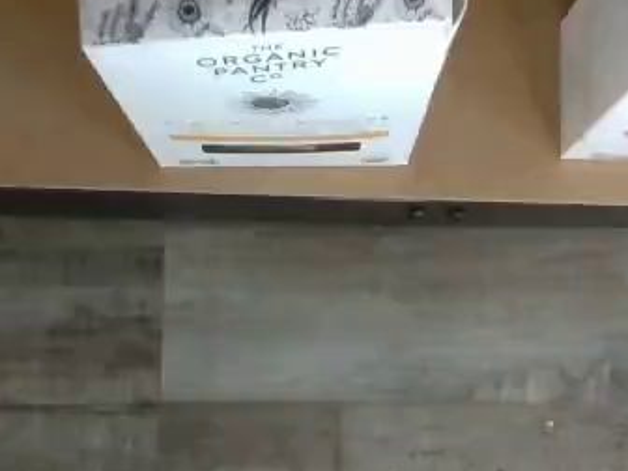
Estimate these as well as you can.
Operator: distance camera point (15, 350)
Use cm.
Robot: 60.2 centimeters.
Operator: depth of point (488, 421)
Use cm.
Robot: 59.3 centimeters.
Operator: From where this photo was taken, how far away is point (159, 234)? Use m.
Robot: 0.614 meters.
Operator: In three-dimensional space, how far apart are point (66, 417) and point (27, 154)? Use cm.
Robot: 14.6 centimeters.
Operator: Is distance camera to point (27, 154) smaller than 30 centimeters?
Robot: No.
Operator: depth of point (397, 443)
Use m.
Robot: 0.592 meters.
